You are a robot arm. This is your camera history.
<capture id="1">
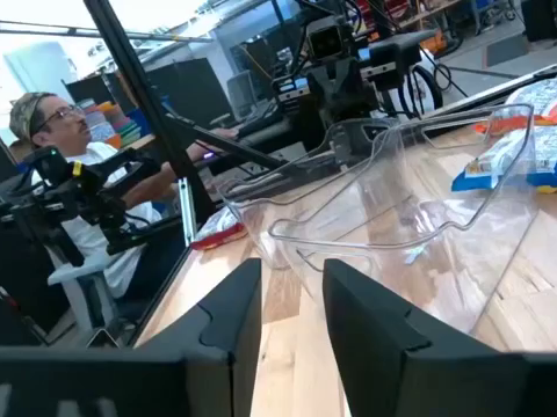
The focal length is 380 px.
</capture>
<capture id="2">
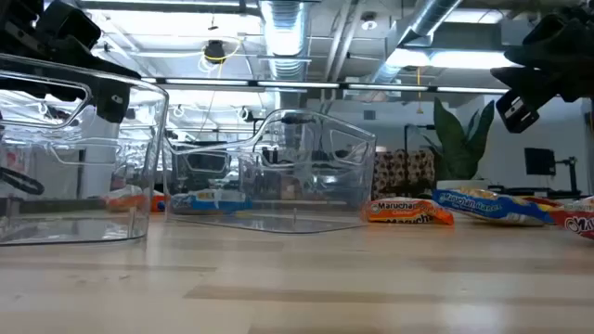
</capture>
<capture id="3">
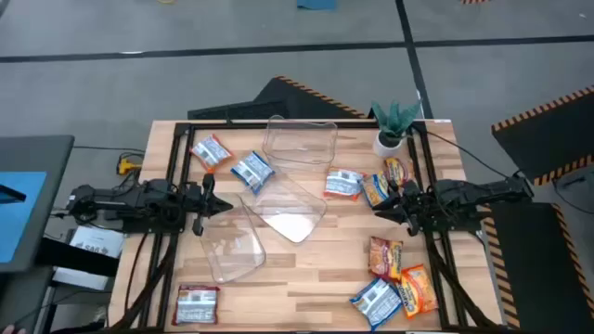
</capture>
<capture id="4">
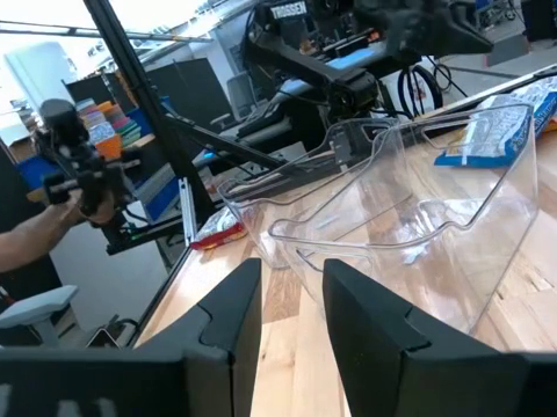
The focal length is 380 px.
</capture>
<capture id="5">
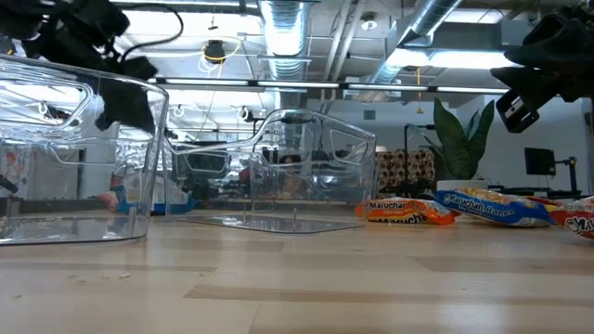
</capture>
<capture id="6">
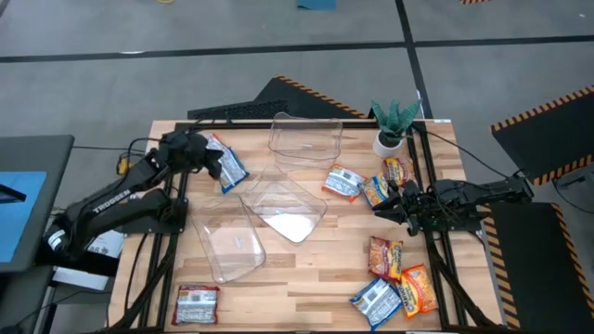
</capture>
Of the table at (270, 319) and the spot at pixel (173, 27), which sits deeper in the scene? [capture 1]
The spot at pixel (173, 27).
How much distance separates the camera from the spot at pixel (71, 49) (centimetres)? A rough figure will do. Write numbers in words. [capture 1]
Four hundred fifty-one centimetres.
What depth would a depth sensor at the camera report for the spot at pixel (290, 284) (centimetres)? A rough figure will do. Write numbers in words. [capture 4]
Forty-six centimetres.
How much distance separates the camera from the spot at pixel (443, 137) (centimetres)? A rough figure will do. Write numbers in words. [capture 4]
Seventy centimetres.
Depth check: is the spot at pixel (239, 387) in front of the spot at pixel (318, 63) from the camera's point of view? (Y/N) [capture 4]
Y.
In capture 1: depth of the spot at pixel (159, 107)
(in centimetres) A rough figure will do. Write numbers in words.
Seventy-one centimetres.
